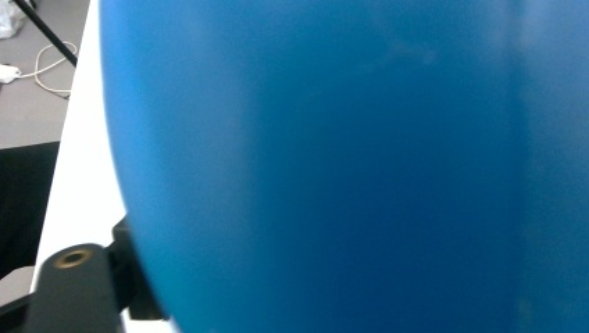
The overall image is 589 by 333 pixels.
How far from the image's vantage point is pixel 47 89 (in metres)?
1.297

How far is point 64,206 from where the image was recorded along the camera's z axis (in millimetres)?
192

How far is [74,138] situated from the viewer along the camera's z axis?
23.1 cm

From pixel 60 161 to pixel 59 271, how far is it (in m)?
0.200

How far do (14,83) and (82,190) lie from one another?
1.601m

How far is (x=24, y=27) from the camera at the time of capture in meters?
1.613

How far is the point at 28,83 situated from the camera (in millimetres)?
1319

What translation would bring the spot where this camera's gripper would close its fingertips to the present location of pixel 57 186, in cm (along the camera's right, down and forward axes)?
(-16.8, 0.7, 9.0)

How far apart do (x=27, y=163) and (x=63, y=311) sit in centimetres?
46.5

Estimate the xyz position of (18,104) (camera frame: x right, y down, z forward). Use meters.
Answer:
(-1.128, -0.252, 1.229)

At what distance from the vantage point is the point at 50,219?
0.186m

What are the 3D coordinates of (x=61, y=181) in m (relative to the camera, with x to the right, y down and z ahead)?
(-0.159, 0.010, 0.205)

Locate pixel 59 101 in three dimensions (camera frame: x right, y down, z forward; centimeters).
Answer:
(-98.0, -26.8, 124.9)

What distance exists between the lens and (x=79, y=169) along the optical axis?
0.211 m

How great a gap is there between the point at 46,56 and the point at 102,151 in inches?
66.57

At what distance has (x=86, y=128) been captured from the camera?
0.238m

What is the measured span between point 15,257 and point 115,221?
1.015 feet

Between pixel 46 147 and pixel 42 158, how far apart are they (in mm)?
20

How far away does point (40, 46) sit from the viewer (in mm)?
1498

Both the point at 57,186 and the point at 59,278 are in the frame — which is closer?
the point at 59,278

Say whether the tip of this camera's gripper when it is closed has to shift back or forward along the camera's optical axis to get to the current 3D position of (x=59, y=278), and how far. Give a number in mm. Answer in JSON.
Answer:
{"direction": "back", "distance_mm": 55}
